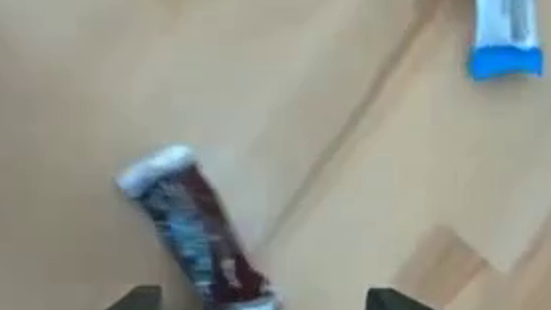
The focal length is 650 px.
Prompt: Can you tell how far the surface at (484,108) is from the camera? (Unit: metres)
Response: 0.297

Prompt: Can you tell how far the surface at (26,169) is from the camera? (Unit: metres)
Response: 0.234

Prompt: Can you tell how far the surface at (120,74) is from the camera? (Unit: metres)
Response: 0.248

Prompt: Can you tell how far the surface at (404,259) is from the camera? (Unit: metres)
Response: 0.281

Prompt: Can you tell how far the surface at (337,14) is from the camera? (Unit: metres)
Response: 0.277

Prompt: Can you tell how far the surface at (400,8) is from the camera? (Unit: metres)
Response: 0.287

